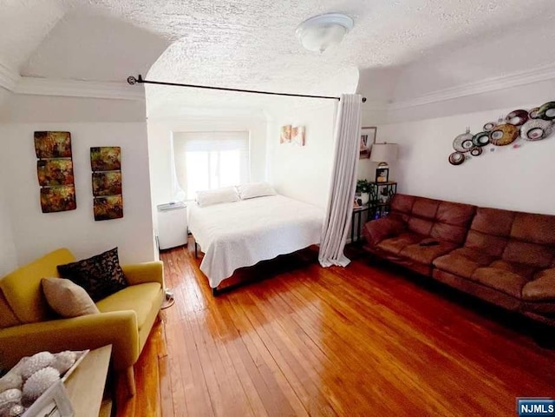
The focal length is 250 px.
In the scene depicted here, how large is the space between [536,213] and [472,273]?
3.32ft

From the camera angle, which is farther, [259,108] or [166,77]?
[259,108]

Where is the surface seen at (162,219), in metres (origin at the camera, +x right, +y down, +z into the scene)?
(-1.74, 0.16, 3.76)

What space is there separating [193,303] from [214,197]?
1964mm

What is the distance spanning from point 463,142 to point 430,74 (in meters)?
0.91

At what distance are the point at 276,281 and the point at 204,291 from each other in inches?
32.4

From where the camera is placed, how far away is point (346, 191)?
127 inches

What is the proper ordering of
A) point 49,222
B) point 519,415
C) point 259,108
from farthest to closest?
point 259,108
point 49,222
point 519,415

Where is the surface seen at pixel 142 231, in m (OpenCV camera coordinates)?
(-1.26, 0.22, 2.33)

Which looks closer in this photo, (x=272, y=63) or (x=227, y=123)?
(x=272, y=63)

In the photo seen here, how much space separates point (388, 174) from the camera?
3857mm

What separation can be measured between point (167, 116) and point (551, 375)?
5.10m

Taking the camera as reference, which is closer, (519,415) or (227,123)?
(519,415)

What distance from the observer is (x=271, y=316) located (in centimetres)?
235

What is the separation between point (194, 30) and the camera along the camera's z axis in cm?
175

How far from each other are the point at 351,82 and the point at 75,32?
2.65 meters

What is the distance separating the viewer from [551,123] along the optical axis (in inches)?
92.7

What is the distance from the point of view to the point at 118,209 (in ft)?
7.19

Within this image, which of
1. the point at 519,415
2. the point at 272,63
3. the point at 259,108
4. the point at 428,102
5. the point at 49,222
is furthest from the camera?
the point at 259,108

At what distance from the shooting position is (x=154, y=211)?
4.12m

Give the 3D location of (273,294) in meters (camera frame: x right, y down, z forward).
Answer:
(-0.04, 0.93, 2.71)

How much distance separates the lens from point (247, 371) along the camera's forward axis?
1.76 metres

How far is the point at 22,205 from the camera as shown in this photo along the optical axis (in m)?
1.91
